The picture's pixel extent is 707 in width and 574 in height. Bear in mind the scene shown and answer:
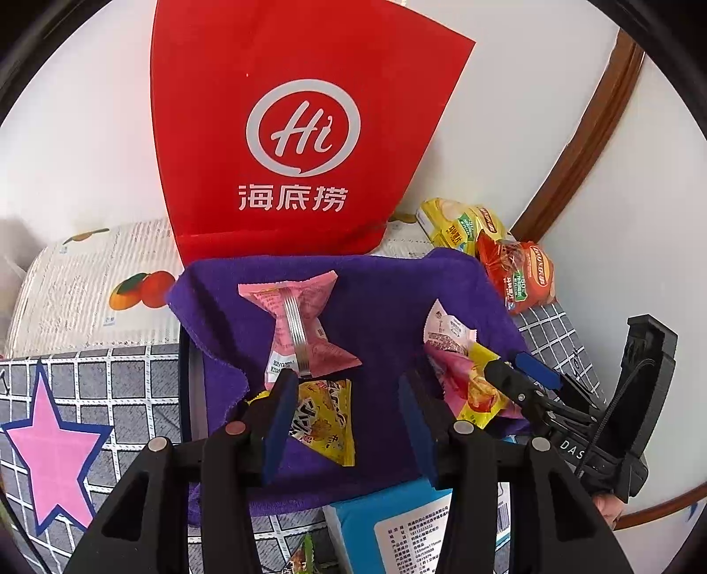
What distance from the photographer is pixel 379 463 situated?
19.0cm

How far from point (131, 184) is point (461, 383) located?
0.42 meters

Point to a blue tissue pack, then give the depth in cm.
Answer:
(397, 525), 12.4 cm

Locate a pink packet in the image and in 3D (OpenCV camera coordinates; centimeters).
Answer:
(300, 326), at (-3.4, 1.4, 18.9)

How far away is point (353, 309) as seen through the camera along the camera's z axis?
27.1 centimetres

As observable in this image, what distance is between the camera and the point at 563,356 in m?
0.34

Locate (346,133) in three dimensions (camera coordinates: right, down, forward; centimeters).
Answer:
(-0.2, -13.2, 17.6)

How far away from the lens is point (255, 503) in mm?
132

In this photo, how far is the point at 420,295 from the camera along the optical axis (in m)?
0.30

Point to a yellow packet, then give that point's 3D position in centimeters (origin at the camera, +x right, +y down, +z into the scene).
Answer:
[327, 415], at (-1.4, 7.2, 16.9)

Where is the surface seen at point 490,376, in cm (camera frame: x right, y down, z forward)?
(10.8, 5.3, 18.2)

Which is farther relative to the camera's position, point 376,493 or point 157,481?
point 376,493

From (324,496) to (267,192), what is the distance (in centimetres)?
23.7

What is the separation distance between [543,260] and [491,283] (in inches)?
5.95

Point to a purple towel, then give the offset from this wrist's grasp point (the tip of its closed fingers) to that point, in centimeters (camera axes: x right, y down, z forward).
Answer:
(389, 282), offset (4.4, -6.1, 15.8)

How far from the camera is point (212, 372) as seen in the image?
19.1 cm

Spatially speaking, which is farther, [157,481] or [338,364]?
[338,364]

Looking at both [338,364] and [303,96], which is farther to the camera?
[338,364]

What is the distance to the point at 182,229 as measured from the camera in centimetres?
21.0

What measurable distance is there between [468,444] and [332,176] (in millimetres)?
212

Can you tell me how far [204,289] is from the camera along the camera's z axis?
0.22m
